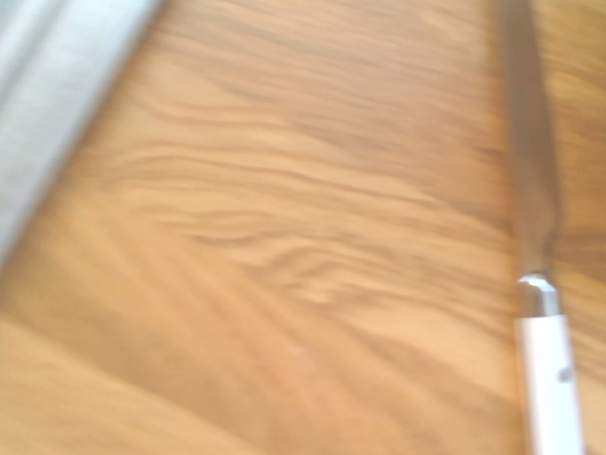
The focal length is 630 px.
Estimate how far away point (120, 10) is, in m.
0.215
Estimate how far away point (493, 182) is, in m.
0.216
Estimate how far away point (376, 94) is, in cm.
21.8
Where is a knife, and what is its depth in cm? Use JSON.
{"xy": [555, 424], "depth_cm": 20.3}
